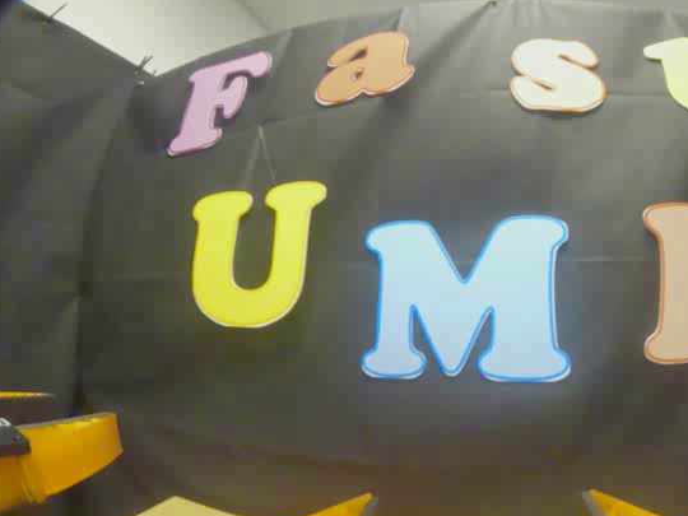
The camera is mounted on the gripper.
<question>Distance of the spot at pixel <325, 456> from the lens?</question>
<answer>About 67 cm</answer>
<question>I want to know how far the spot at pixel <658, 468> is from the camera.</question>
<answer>About 43 cm</answer>
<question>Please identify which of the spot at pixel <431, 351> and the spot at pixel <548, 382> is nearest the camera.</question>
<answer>The spot at pixel <548, 382></answer>
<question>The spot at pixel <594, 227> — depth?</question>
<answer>About 59 cm</answer>
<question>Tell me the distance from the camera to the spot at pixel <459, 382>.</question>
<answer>About 62 cm</answer>
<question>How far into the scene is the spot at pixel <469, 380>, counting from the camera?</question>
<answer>About 61 cm</answer>
